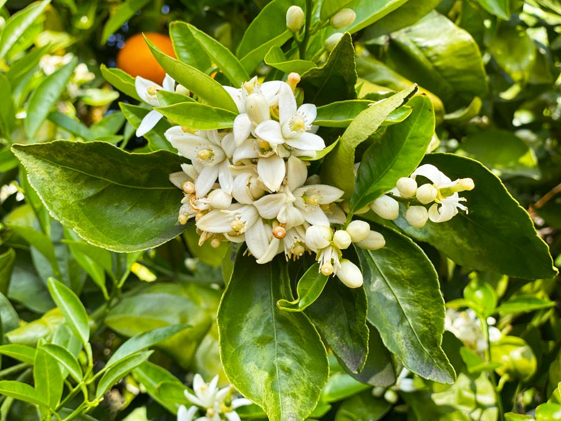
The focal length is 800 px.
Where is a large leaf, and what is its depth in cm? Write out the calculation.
Location: (106, 191)
Edge pixels: (14, 153), (181, 226)
Size in pixels = sqrt((181 - 14)^2 + (226 - 153)^2) = 182 px
Physical size ≈ 8.4 cm
Distance from the camera = focal length * physical size / size in pixels = 800 * 8.4 / 182 = 36.9 cm
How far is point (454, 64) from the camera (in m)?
0.51
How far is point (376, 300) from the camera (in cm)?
38.1
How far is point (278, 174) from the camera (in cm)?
33.8
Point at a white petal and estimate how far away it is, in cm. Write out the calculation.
Location: (306, 141)
Edge pixels: (286, 141), (325, 143)
Size in pixels = sqrt((325 - 286)^2 + (143 - 141)^2) = 39 px
Physical size ≈ 1.7 cm
Distance from the camera = focal length * physical size / size in pixels = 800 * 1.7 / 39 = 34.9 cm
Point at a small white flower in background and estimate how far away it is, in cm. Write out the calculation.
Location: (151, 100)
Edge pixels: (143, 135), (166, 74)
Size in pixels = sqrt((166 - 143)^2 + (135 - 74)^2) = 65 px
Physical size ≈ 3.2 cm
Distance from the camera = focal length * physical size / size in pixels = 800 * 3.2 / 65 = 39.4 cm
